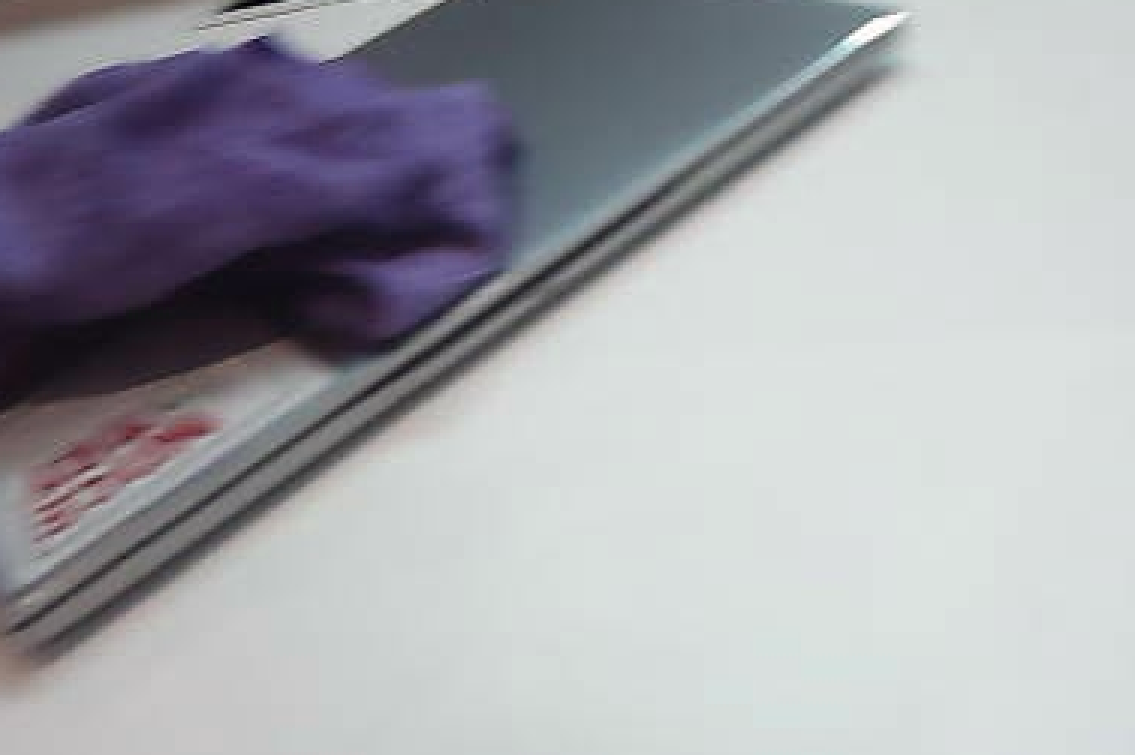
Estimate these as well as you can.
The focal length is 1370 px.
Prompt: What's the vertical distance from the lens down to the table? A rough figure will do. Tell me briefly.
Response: It's 21 cm up.

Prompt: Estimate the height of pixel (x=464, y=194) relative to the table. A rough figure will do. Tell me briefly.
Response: It's 4 cm up.

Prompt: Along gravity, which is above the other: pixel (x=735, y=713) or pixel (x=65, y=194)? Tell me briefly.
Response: It's pixel (x=65, y=194).

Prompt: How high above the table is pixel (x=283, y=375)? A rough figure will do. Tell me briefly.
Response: Its height is 2 cm.

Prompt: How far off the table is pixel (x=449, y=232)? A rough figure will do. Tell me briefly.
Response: Its height is 3 cm.

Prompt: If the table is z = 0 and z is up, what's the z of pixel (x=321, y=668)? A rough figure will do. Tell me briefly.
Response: Its height is 0 cm.

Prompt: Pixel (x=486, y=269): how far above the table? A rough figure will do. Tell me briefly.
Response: Its height is 2 cm.

